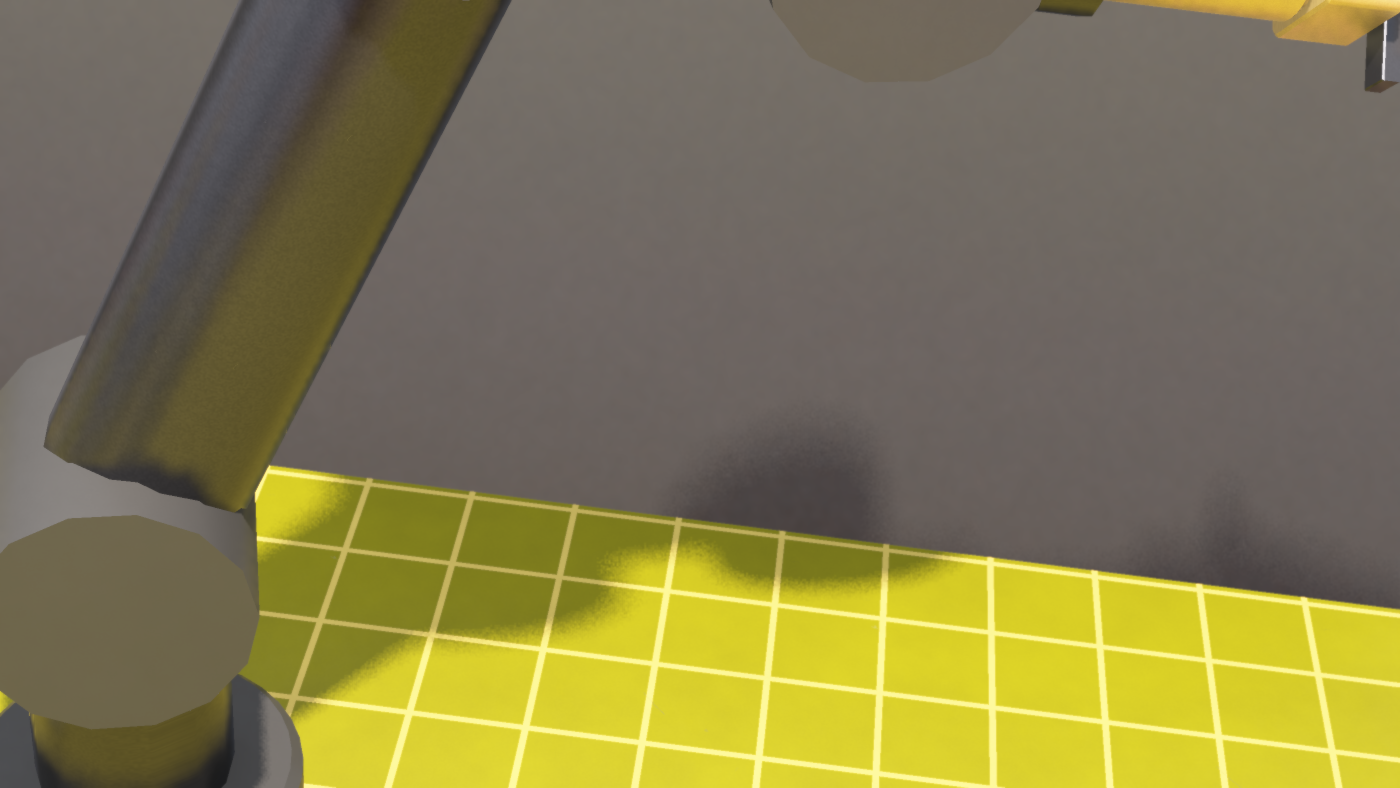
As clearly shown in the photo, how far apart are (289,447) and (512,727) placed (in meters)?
0.39

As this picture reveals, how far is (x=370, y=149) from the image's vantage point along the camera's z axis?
0.64 m

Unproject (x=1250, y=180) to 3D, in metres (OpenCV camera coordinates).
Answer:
(0.260, -0.101, 1.081)

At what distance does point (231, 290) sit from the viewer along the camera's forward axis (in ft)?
2.17

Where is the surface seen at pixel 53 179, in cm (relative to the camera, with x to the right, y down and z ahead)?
(-32.3, -10.7, 114.4)

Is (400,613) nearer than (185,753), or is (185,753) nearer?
(185,753)

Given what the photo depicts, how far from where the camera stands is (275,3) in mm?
626

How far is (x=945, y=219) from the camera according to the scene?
3.638 feet

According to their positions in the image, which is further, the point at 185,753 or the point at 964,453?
the point at 964,453

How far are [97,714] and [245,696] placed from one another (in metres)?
0.11

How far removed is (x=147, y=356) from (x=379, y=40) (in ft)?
0.42

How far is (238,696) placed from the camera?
2.739ft

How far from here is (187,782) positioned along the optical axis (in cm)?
77.7

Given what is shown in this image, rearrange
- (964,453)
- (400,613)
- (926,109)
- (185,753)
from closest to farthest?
1. (185,753)
2. (400,613)
3. (926,109)
4. (964,453)

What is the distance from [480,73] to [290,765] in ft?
1.31

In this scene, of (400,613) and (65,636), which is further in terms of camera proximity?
(400,613)

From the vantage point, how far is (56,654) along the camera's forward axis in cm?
70.9

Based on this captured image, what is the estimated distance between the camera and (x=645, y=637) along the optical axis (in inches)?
36.70

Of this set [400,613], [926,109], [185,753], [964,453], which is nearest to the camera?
[185,753]

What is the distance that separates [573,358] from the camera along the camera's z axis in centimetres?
117.7

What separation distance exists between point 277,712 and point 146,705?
106mm

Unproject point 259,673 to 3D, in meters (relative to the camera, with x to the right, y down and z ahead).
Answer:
(-0.172, 0.109, 0.896)

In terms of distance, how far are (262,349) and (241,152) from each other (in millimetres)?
63
